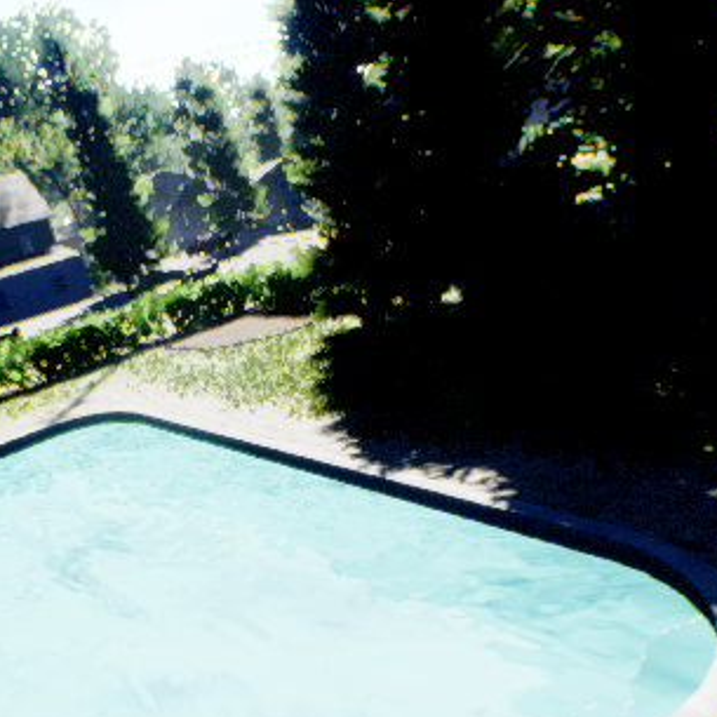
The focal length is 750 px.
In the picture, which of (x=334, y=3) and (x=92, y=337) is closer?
(x=334, y=3)

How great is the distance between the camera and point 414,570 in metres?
13.6

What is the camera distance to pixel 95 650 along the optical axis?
13826mm

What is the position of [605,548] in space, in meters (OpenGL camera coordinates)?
(3.16, -2.56, -10.28)

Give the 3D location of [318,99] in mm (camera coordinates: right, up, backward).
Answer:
(-1392, 7193, -23672)

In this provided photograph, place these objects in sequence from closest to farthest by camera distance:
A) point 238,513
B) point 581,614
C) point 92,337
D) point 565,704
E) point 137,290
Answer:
1. point 565,704
2. point 581,614
3. point 238,513
4. point 92,337
5. point 137,290

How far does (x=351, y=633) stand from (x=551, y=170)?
1402cm

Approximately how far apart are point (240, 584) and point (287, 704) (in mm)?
4737

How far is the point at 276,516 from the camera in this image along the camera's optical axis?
17.0m

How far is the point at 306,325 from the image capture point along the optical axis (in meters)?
28.5

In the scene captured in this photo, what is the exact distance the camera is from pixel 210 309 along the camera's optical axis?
3416 centimetres

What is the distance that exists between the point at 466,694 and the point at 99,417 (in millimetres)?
15620

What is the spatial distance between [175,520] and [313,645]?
29.2 ft

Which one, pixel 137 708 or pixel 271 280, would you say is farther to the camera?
pixel 271 280

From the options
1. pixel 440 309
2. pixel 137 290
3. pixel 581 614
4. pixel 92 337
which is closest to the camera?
pixel 581 614

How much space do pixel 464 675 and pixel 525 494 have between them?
287 centimetres

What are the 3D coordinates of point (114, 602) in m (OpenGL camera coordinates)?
(-5.53, -5.52, -15.80)

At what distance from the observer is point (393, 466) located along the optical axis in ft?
45.4

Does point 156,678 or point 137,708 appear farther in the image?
point 156,678

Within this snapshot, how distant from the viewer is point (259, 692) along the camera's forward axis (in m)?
11.4

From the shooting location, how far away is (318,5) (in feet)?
77.1

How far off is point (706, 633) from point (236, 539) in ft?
37.8

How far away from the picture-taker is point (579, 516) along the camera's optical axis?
1088cm
